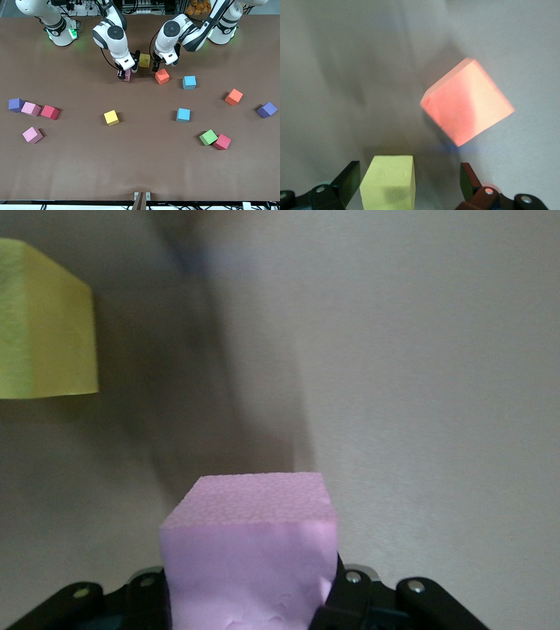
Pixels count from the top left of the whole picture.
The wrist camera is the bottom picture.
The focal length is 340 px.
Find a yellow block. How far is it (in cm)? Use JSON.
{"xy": [44, 320], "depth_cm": 13.7}
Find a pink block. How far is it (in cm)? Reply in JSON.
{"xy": [249, 543], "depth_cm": 11.2}
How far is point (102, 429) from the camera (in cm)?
19.0
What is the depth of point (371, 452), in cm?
19.8
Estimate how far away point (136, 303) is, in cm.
18.6
